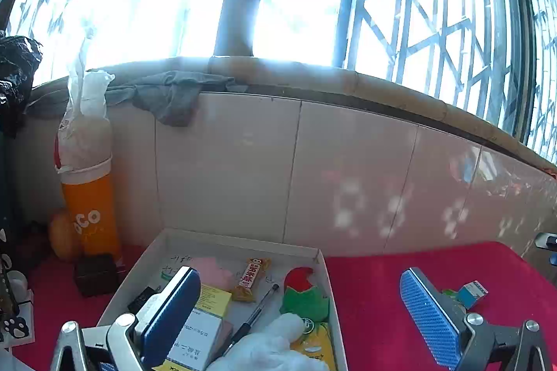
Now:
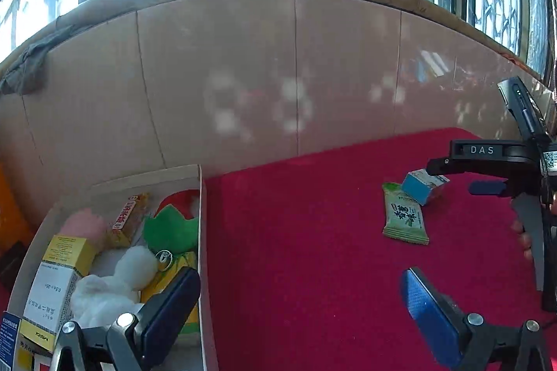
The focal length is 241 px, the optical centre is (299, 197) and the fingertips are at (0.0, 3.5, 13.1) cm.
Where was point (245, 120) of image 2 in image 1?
[357, 220]
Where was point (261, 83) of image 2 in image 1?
[376, 194]
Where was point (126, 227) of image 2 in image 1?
[252, 287]
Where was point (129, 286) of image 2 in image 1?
[289, 345]
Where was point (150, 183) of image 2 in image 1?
[270, 252]
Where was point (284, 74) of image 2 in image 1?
[394, 191]
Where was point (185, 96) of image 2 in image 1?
[321, 191]
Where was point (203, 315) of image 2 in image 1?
[344, 367]
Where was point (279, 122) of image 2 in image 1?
[379, 227]
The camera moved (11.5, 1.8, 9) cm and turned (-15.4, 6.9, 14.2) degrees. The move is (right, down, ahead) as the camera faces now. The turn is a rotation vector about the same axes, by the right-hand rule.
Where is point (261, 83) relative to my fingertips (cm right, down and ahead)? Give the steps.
Same point in image 1: (376, 194)
Lens distortion: too large to triangulate
Depth ≈ 28.7 cm
Right of the camera ≈ -5.0 cm
Down from the camera ≈ -14.8 cm
From the fingertips = (right, down, depth) − fingertips = (-5.0, -14.8, 28.7) − (0.0, 3.5, 13.1) = (-5.0, -18.3, 15.6) cm
Would the fingertips close on that exact spot? no
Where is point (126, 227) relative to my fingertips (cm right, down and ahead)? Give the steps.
Same point in image 1: (252, 287)
Lens distortion: too large to triangulate
Depth ≈ 21.4 cm
Right of the camera ≈ -19.3 cm
Down from the camera ≈ 3.4 cm
From the fingertips = (right, down, depth) − fingertips = (-19.3, 3.4, 21.4) − (0.0, 3.5, 13.1) = (-19.3, -0.1, 8.3) cm
Would the fingertips close on that exact spot? no
